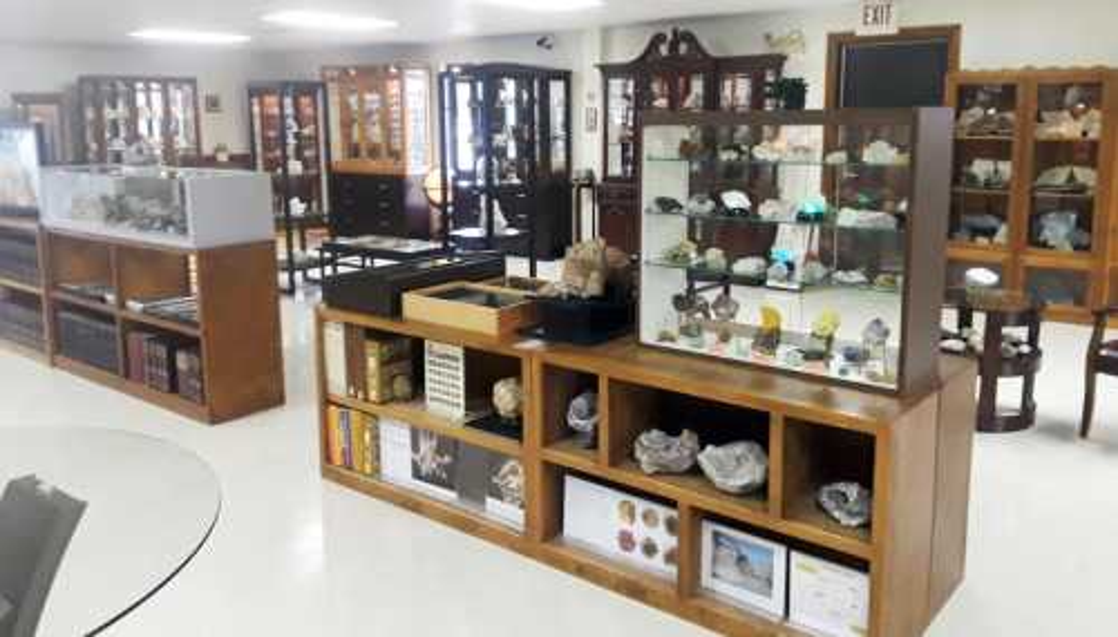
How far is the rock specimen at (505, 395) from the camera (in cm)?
343.6
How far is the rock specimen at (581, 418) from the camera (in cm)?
322.1
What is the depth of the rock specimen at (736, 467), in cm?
283.8
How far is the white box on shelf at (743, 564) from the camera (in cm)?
287.9
